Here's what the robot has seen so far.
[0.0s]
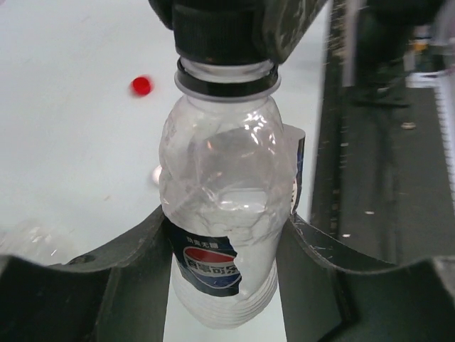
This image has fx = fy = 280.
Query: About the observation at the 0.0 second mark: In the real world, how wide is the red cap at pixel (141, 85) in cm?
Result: 3.2 centimetres
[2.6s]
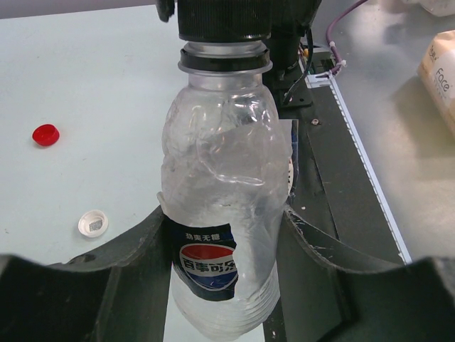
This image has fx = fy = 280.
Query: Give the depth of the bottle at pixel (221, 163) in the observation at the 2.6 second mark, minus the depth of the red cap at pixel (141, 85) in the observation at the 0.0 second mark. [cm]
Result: -33.0 centimetres
